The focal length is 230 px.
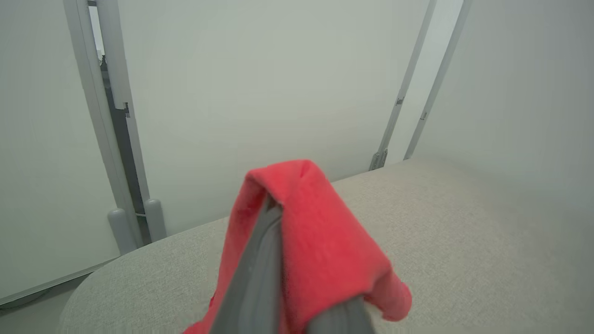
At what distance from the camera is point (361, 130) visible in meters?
1.009

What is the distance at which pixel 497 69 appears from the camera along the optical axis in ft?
2.434

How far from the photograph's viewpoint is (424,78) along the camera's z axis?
38.50 inches

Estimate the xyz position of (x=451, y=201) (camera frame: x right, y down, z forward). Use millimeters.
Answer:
(392, 91, 558)

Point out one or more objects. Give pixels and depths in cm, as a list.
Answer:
- seat [463, 231]: 45.7 cm

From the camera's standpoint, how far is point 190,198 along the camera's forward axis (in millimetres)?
674

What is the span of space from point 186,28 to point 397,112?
0.969 metres

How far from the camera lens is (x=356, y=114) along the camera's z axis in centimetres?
92.9

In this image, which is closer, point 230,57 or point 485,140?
point 230,57

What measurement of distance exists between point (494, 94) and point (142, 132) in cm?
108.9

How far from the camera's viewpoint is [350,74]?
0.796 m

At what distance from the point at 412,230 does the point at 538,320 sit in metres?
0.214

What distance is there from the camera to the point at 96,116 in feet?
1.459

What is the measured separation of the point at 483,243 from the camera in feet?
1.421

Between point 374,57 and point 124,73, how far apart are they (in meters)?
0.761

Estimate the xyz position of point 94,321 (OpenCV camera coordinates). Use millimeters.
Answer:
(-238, 186, 255)

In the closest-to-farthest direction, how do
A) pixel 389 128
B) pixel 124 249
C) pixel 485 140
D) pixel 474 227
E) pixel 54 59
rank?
1. pixel 54 59
2. pixel 474 227
3. pixel 124 249
4. pixel 485 140
5. pixel 389 128

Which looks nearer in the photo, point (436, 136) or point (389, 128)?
point (436, 136)
